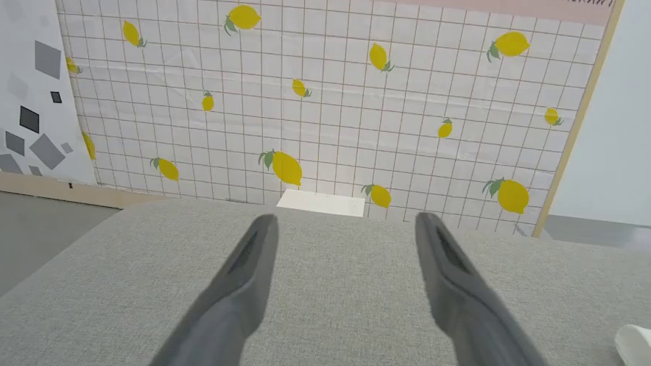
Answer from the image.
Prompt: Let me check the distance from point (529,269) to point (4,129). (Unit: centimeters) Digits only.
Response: 139.2

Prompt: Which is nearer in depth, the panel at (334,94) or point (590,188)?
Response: panel at (334,94)

